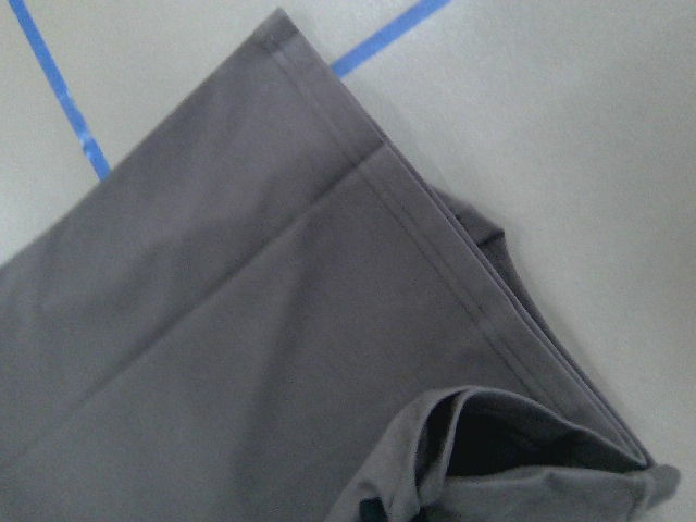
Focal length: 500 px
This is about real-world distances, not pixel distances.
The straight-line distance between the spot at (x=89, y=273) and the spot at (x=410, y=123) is 199 mm.
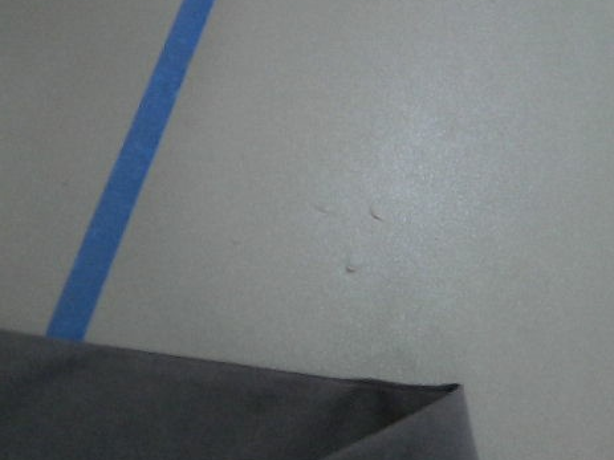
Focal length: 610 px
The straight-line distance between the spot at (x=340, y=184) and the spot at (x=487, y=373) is 76 mm.
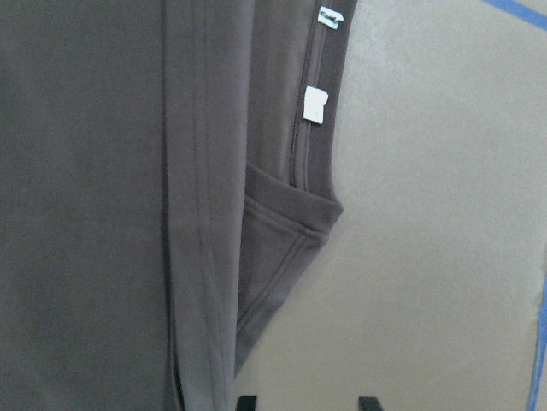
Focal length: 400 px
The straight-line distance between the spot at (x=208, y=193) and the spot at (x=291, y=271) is 59 mm.
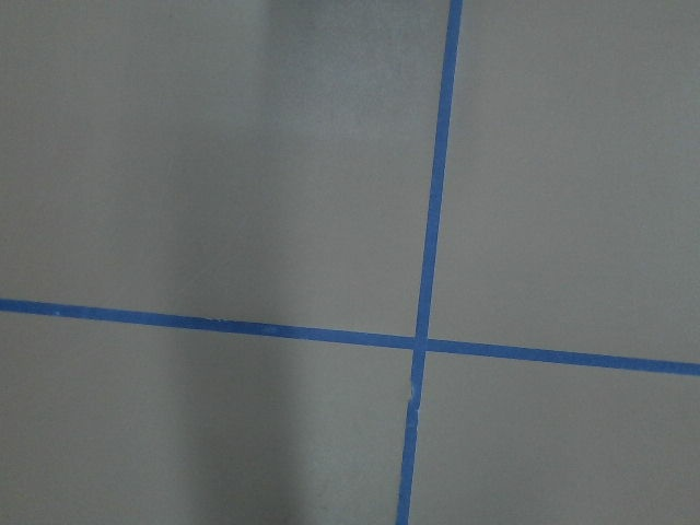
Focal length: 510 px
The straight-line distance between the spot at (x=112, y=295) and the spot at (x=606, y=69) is 438 mm.
